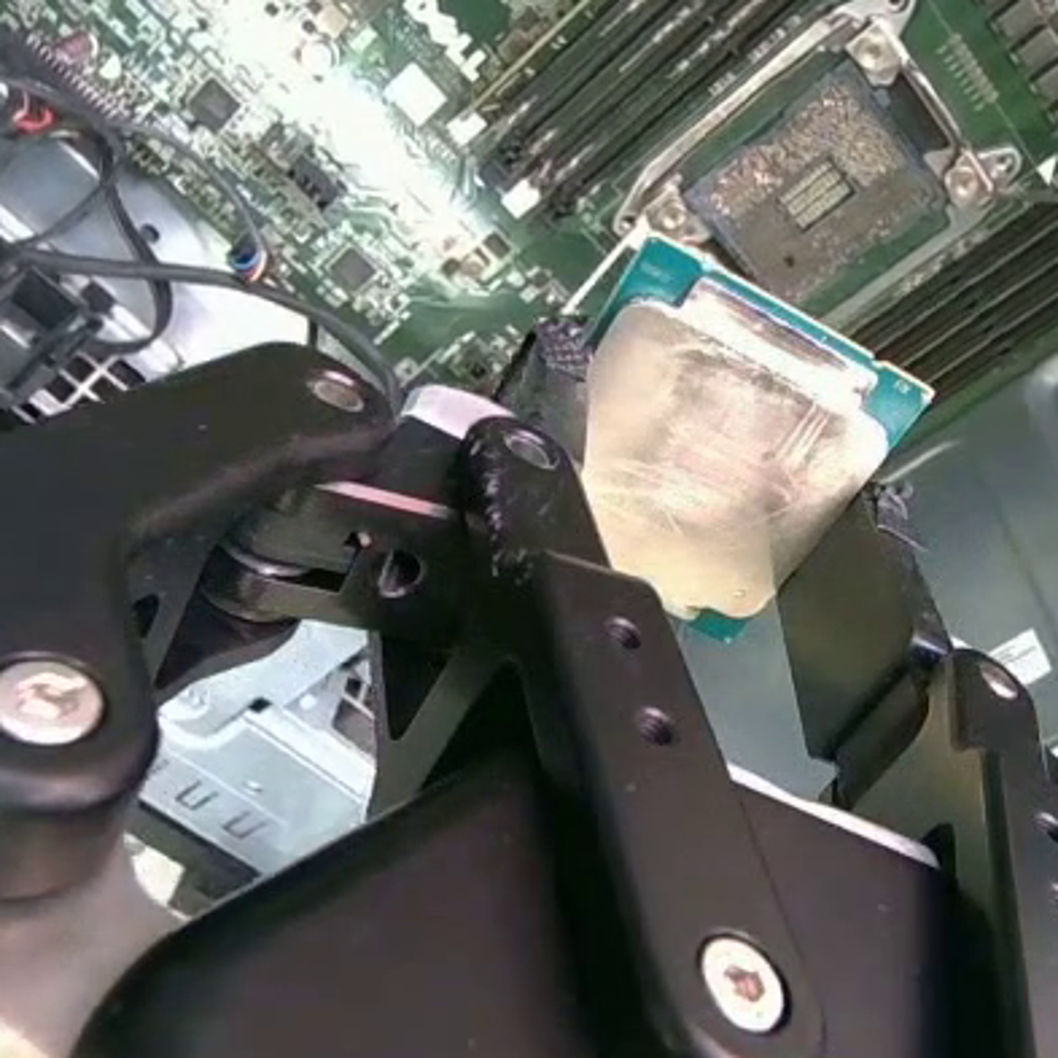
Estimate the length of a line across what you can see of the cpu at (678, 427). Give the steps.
True size ≈ 4.1 cm
Endpoints: (586, 374), (832, 518)
Size in the image = √((832 − 586)² + (518 − 374)²) = 285 px
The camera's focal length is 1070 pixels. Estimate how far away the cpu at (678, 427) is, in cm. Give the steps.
Distance = focal length × true size / size in the image = 1070 × 4.1 / 285 = 15.4 cm
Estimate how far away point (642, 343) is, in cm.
13.7
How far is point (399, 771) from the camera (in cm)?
10.0
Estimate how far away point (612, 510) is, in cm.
15.0
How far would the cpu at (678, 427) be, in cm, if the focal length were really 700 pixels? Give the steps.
Distance = focal length × true size / size in the image = 700 × 4.1 / 285 = 10.1 cm
